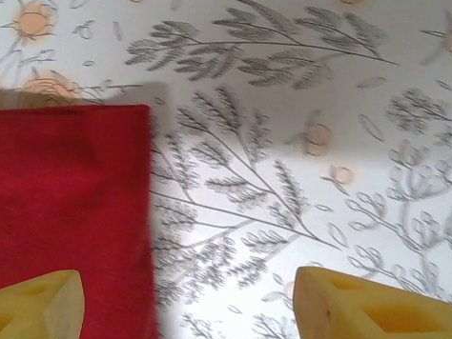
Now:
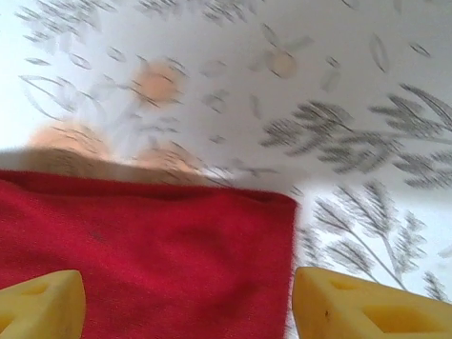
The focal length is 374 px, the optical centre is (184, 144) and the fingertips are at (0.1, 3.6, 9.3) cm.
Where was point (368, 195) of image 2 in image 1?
[220, 97]
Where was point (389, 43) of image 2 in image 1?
out of view
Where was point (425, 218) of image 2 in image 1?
[269, 113]
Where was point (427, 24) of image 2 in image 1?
out of view
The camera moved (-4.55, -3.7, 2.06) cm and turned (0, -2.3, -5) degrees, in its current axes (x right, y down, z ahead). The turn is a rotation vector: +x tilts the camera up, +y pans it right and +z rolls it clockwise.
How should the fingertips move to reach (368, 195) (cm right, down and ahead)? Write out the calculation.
Match in image 1: (220, 97)
Lens distortion: small
Without the rotation = (220, 97) rotated by (0, 2.3, 5) degrees = (239, 101)
Parallax in x = 239 - 368 = -129 px
Pixels from centre = 239 - 184 = 55 px
Depth = (focal length * move right - pixels from centre * move ahead) / parallax = (374 * (-4.55) - 55 * 2.06) / (-129) = (-1701.7 - 113.3) / (-129) = -1815 / (-129) = 14.1 cm
Right of the camera = (x - centre x) * depth / focal length = (368 - 184) * 14.1 / 374 = 6.9 cm
Down from the camera = (y - centre y) * depth / focal length = (195 - 144) * 14.1 / 374 = 1.9 cm
Offset = (right, down, depth) - fingertips = (6.9, 1.9, 14.1) - (0.1, 3.6, 9.3) = (6.8, -1.7, 4.8) cm
Is that point where the fingertips would close? no
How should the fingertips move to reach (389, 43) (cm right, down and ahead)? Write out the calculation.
Match in image 1: out of view, so can't triangulate
Depth by eye ~ 13.4 cm
Right of the camera ~ 7.5 cm
Down from the camera ~ -3.7 cm
Offset = (right, down, depth) - fingertips = (7.5, -3.7, 13.4) - (0.1, 3.6, 9.3) = (7.4, -7.3, 4.1) cm
Is that point where the fingertips would close? no
